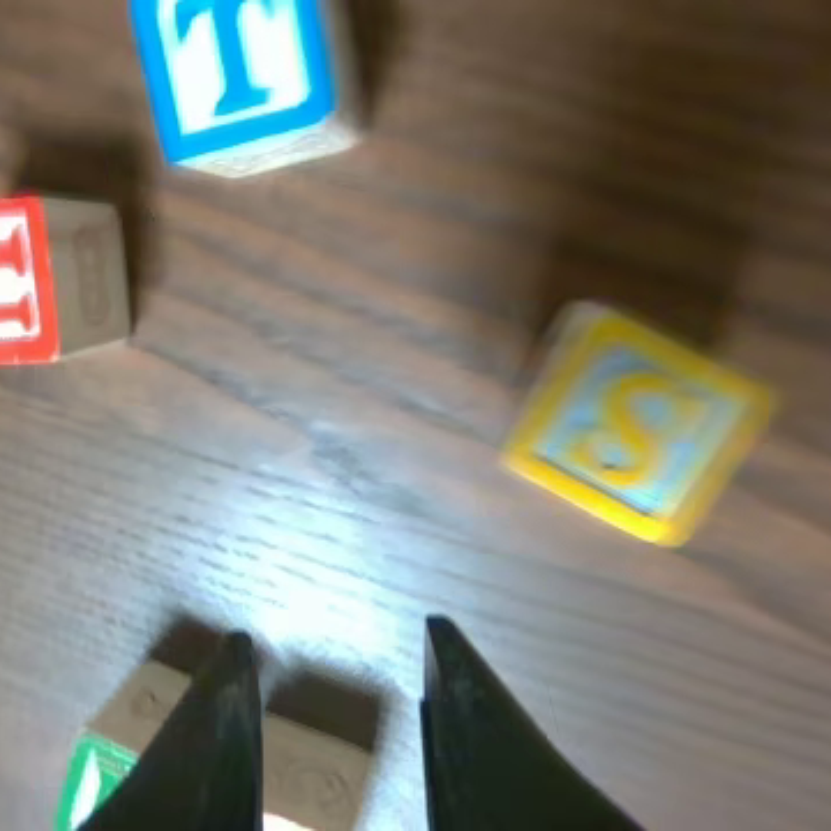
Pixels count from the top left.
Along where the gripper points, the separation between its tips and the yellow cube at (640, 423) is 0.04 m.
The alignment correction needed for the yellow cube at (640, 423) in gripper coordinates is 0.05 m to the right and 0.02 m up.
